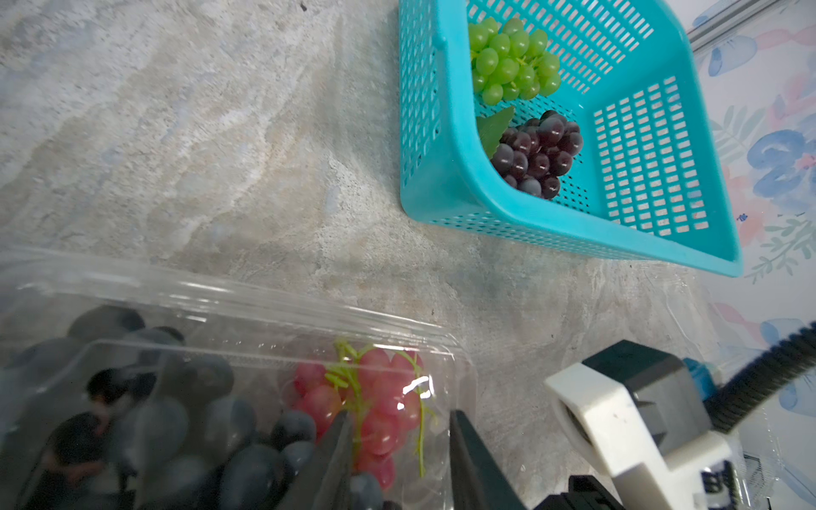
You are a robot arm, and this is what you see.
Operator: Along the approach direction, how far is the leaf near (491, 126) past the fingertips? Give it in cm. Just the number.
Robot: 14.4
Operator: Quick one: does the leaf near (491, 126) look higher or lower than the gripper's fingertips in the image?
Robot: higher
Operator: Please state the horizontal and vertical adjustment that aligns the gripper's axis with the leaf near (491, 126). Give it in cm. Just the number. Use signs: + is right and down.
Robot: [5.9, -7.7]
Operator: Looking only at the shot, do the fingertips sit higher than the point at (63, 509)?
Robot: yes
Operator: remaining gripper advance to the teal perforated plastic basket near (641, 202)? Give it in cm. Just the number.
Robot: 25.1
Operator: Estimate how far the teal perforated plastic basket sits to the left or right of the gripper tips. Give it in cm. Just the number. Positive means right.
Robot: 27.0
